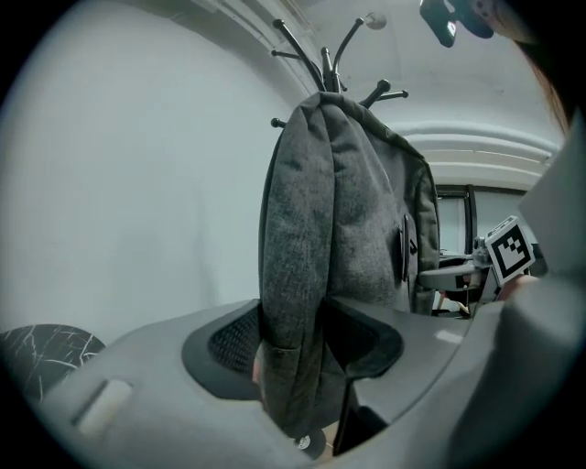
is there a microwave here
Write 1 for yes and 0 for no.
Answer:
0
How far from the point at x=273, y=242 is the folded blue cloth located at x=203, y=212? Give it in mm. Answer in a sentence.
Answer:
I can't see the folded blue cloth here.
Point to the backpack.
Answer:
x=339, y=212
